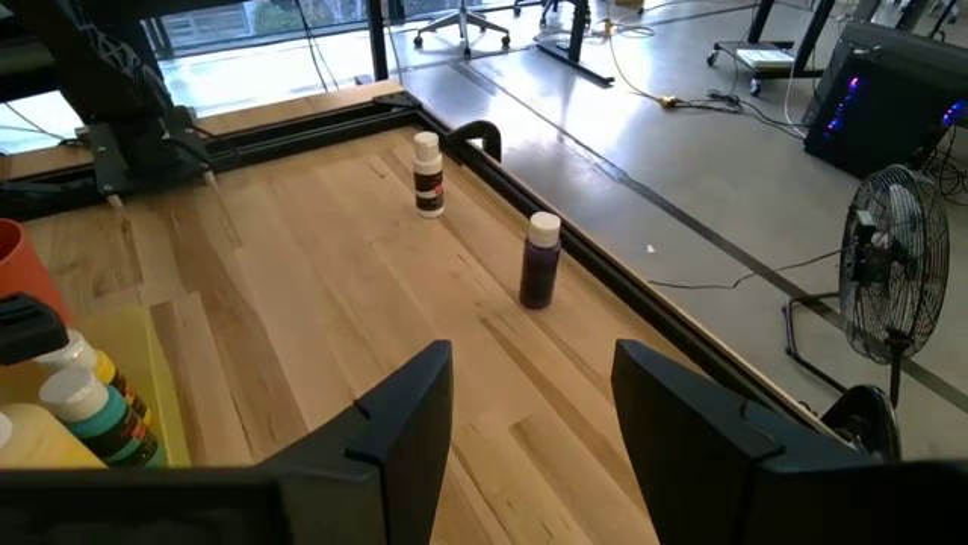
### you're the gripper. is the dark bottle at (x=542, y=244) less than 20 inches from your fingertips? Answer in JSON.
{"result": true}

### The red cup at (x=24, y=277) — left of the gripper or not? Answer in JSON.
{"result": true}

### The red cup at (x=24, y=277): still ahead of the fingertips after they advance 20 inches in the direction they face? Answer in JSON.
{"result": false}

